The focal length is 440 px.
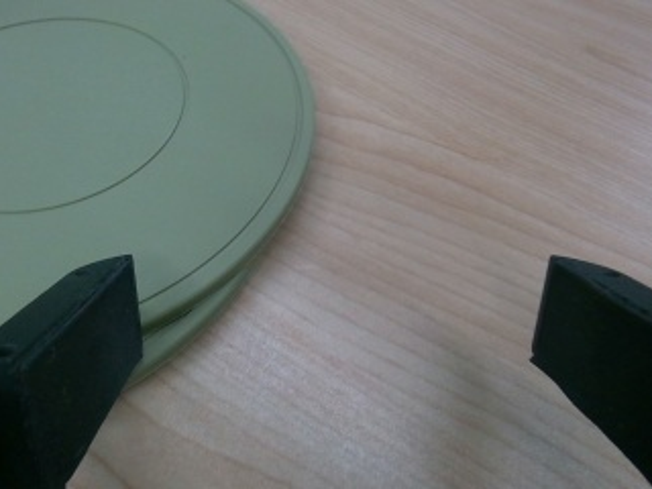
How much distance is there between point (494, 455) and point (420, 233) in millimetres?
63

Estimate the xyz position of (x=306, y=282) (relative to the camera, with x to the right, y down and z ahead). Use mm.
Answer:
(-6, 11, 125)

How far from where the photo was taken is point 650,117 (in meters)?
0.178

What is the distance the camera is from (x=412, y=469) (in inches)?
4.10

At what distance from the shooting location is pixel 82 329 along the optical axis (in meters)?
0.065

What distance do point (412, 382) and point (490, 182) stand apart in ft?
0.244

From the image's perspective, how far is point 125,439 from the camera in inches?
3.91

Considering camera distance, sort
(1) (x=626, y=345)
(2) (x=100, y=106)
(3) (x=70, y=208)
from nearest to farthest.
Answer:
(1) (x=626, y=345)
(3) (x=70, y=208)
(2) (x=100, y=106)

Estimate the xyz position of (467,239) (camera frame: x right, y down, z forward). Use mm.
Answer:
(43, -2, 139)

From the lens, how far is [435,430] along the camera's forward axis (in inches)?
4.29

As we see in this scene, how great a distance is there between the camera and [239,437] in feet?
0.338

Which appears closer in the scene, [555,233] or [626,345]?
[626,345]

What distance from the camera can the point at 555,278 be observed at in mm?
85

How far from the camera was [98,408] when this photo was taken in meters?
0.070

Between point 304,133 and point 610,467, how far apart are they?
11.7cm

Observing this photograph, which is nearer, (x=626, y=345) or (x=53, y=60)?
(x=626, y=345)

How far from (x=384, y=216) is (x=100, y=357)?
92mm
